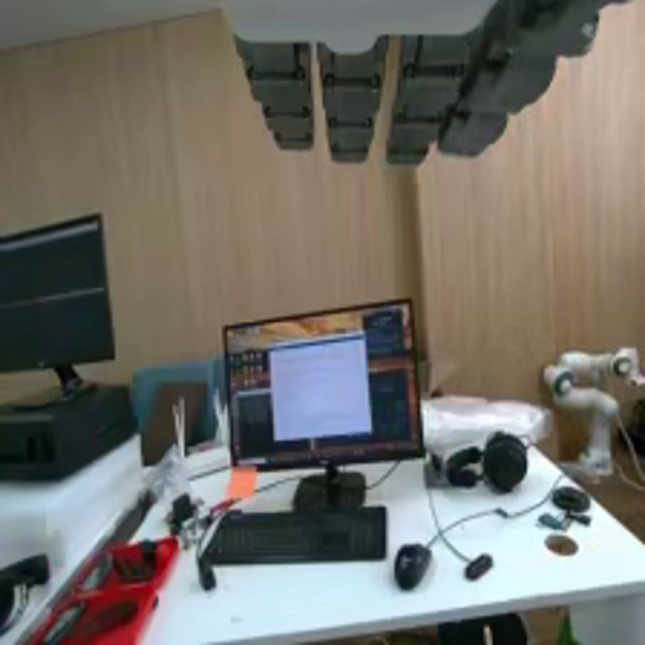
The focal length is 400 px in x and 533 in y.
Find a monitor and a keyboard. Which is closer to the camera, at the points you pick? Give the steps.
Monitor: at (323, 387), depth ≈ 108.5 cm
Keyboard: at (295, 534), depth ≈ 95.2 cm
Compare the depths: 95.2 < 108.5
Closer to the camera: keyboard
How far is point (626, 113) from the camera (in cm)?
250.2
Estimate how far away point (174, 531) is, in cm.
105.4
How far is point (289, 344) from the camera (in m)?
1.105
